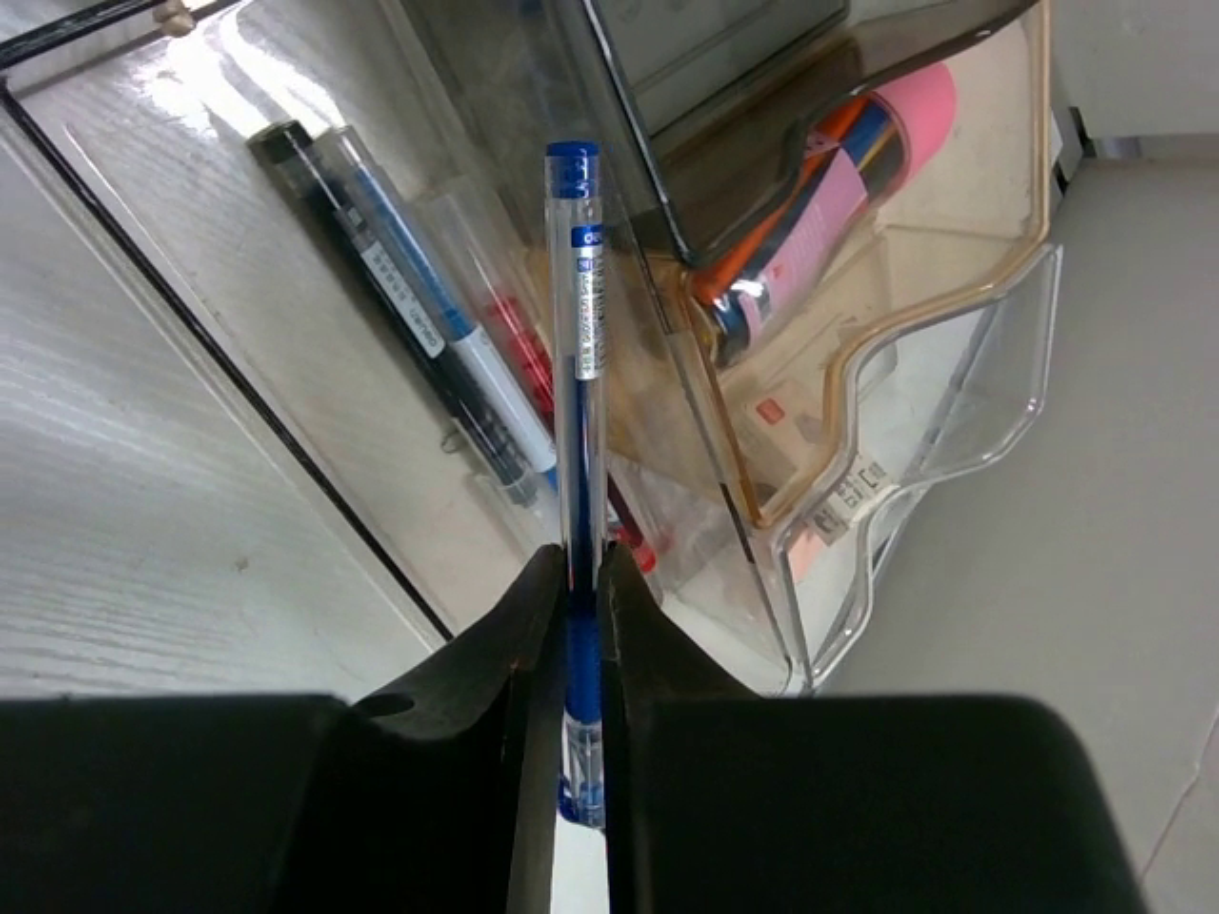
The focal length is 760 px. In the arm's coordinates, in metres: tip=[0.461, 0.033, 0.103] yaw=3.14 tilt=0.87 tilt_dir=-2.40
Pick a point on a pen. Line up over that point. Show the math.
Pen: at (280, 143)
Spot straight below the gripper: (417, 472)
Error right in the picture ~ -0.026 m
Error up in the picture ~ 0.080 m
Picture right, in the arm's axes = (cos(yaw), sin(yaw)) = (cos(3.14), sin(3.14)) = (-1.000, 0.002)
Picture up, in the arm's axes = (-sin(yaw), cos(yaw)) = (-0.002, -1.000)
Move = error right * picture right + error up * picture up = -0.026 * (-1.000, 0.002) + 0.080 * (-0.002, -1.000) = (0.026, -0.080) m
New position = tip + move = (0.461, 0.033) + (0.026, -0.080) = (0.487, -0.047) m
Length of the move = sqrt(0.026**2 + (-0.080)**2) = 0.084 m
Lined up before the move (within 0.02 m)? 0.084 >= 0.02, so no
